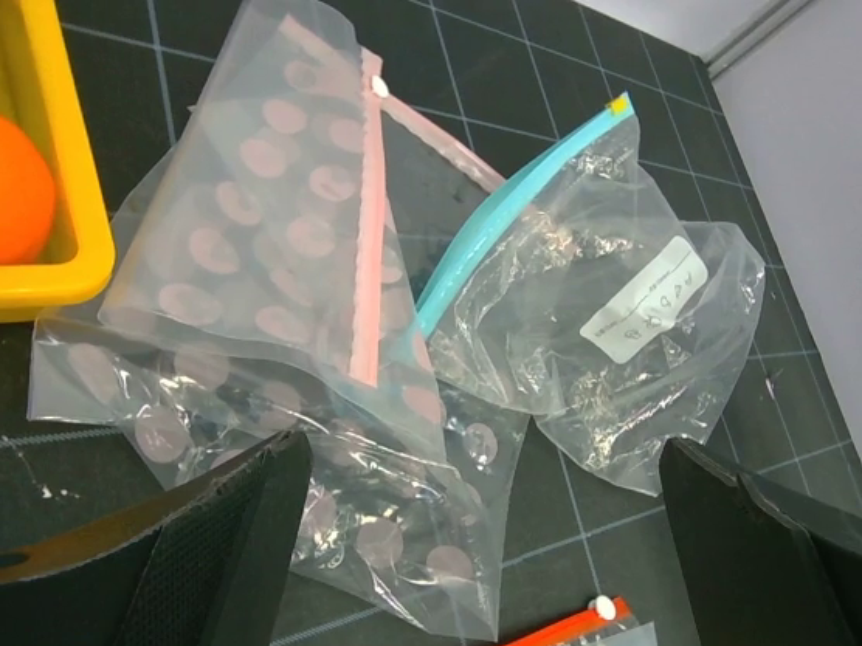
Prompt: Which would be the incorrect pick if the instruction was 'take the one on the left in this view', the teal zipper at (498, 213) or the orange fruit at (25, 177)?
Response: the teal zipper

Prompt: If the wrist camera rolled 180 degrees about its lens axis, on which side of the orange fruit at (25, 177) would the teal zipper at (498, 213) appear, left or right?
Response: left

